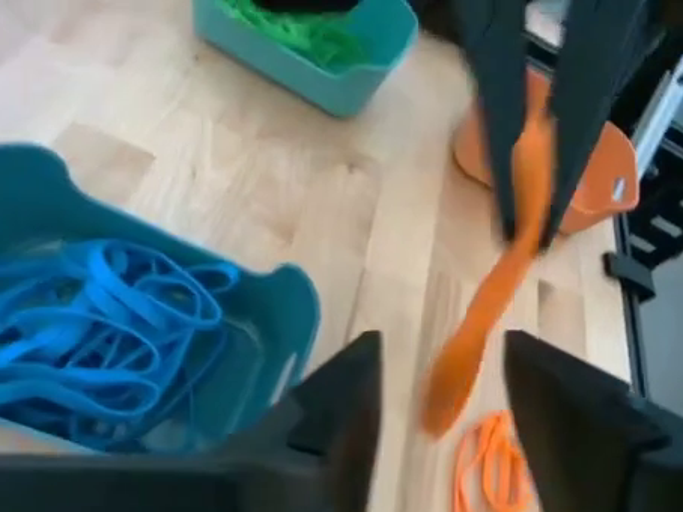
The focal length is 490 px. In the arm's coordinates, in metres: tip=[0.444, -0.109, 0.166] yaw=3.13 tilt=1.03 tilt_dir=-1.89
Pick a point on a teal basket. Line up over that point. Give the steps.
Teal basket: pixel (24, 210)
Going straight down, the gripper lands at: (262, 492)
Offset right in the image ~ -0.131 m
Offset up in the image ~ 0.100 m
Image right, in the arm's axes = (cos(yaw), sin(yaw)) = (cos(3.13), sin(3.13)) = (-1.000, 0.012)
Image up, in the arm's axes = (-sin(yaw), cos(yaw)) = (-0.012, -1.000)
Move = offset right * image right + offset up * image up = -0.131 * (-1.000, 0.012) + 0.100 * (-0.012, -1.000) = (0.130, -0.102) m
Target = tip + move = (0.444, -0.109) + (0.130, -0.102) = (0.574, -0.211) m
Length of the move = sqrt(0.130**2 + (-0.102)**2) = 0.165 m
Lined up already (within 0.02 m)? 0.165 >= 0.02, so no
